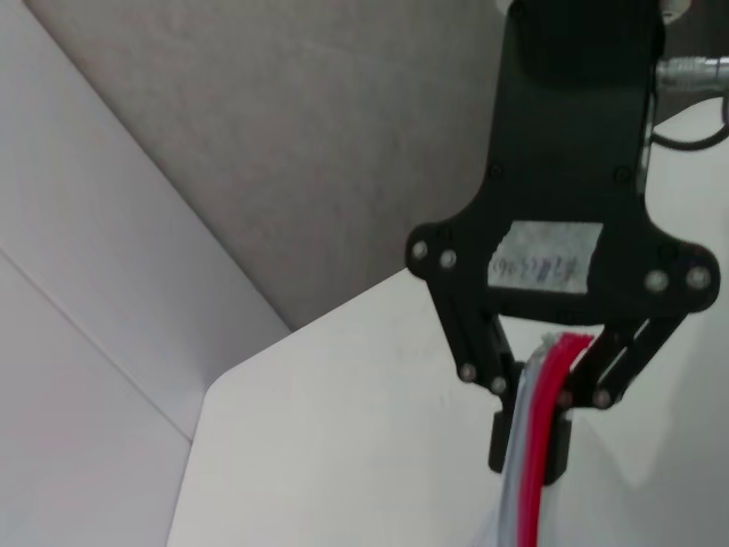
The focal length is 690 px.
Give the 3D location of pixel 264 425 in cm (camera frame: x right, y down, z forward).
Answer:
(-8.6, 14.0, 65.2)

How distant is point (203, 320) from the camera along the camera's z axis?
2.825 feet

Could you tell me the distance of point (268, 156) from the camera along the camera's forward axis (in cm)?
94.8

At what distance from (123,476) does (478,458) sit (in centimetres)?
31.3

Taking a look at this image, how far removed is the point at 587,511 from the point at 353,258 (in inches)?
27.34

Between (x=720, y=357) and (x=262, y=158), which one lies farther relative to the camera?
(x=262, y=158)

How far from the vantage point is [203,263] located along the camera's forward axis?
937 millimetres

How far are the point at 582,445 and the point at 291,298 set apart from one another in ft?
2.341

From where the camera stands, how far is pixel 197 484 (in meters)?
0.645

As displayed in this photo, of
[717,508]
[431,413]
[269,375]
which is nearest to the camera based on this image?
[717,508]

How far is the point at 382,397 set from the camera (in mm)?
572

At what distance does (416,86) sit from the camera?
89.4cm

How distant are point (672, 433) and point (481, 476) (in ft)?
0.388

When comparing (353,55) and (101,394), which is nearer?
(101,394)

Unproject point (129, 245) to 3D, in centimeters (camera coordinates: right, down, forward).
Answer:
(-25.7, -3.5, 78.9)

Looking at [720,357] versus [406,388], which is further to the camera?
[406,388]

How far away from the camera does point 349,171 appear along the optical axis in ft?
3.149

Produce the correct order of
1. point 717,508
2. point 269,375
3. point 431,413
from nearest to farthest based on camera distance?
point 717,508 → point 431,413 → point 269,375

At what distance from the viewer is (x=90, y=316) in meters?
0.660

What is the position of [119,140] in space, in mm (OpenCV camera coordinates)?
(-303, -173, 890)

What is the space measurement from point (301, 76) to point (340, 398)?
0.459 meters

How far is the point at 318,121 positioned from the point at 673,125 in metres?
0.452

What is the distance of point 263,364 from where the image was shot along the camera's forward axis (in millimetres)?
758
